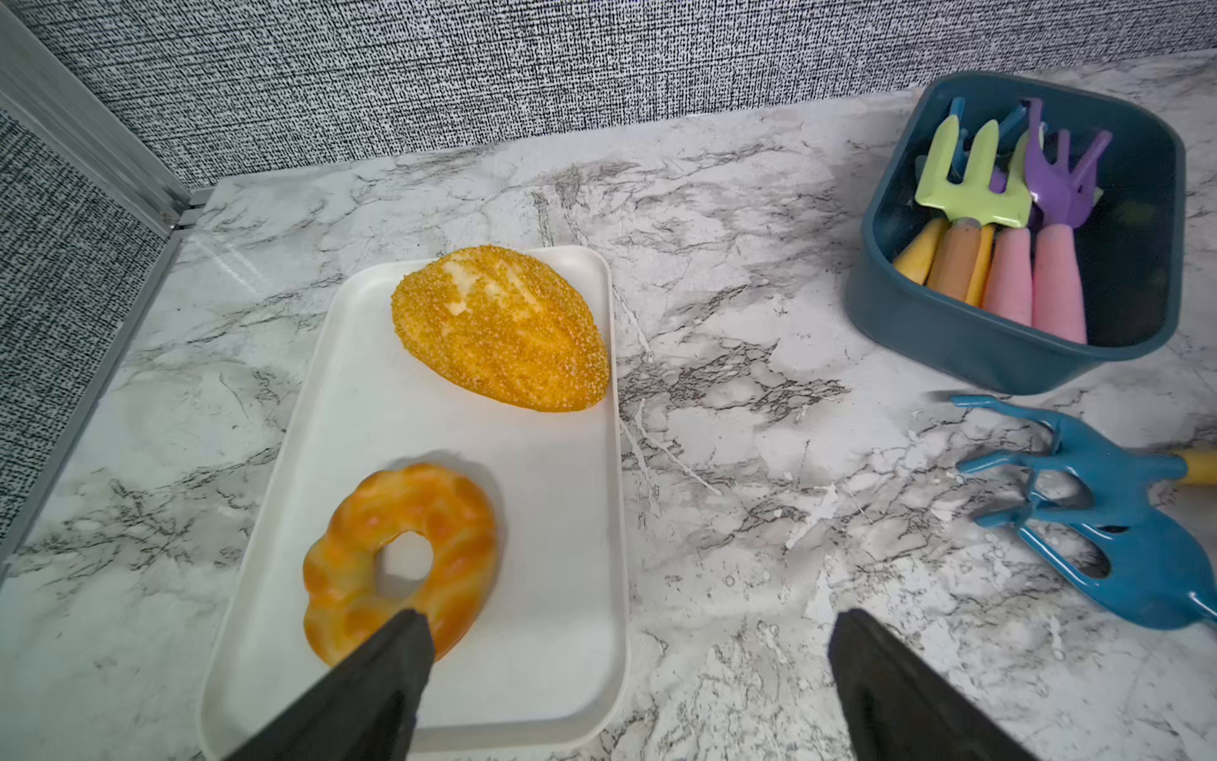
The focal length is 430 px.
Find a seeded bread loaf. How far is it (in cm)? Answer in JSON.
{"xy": [500, 330], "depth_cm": 25.7}
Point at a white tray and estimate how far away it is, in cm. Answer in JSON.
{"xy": [559, 526], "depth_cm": 25.0}
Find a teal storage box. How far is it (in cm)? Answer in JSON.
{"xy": [954, 349], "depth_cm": 25.7}
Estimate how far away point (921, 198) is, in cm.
29.4
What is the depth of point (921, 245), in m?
0.284
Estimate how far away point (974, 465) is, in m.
0.251
